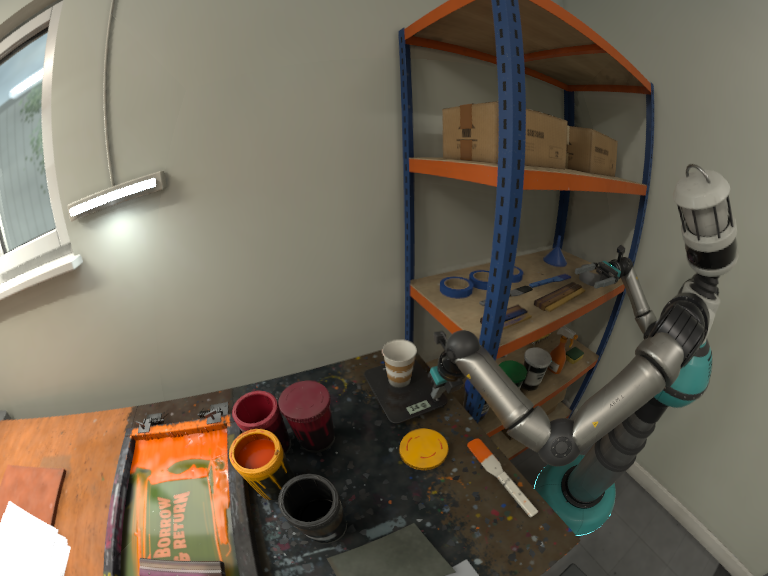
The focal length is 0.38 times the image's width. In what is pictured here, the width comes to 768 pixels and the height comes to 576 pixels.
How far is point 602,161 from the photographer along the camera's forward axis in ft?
2.468

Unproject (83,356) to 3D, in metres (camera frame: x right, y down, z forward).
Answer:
(-1.077, 0.246, 0.630)

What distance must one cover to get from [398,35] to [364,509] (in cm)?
123.8

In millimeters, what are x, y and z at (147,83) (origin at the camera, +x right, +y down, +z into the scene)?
(-628, -543, 456)

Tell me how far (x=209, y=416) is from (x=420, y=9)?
1.365 m

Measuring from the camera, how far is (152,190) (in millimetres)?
567

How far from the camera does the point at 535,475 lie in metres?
1.141

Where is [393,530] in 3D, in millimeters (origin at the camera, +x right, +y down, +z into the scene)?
(19, 473, 434)

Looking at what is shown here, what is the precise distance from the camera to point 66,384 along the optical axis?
61.2 centimetres

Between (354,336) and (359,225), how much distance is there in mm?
408

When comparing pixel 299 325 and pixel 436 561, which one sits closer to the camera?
pixel 436 561

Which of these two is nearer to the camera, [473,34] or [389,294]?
[473,34]

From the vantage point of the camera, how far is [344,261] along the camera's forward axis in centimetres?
92.1

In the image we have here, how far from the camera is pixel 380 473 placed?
55.9cm

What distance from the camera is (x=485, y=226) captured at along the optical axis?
1.093m

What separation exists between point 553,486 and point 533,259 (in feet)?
3.110

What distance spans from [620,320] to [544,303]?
68.6cm

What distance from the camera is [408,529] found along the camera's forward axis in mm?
430

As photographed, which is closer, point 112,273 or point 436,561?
point 436,561

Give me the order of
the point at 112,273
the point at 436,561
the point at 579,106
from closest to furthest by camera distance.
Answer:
the point at 436,561 < the point at 112,273 < the point at 579,106

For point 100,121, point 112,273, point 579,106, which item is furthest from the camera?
point 579,106

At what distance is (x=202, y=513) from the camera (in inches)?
16.44

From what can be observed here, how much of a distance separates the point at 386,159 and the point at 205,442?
95.9 cm
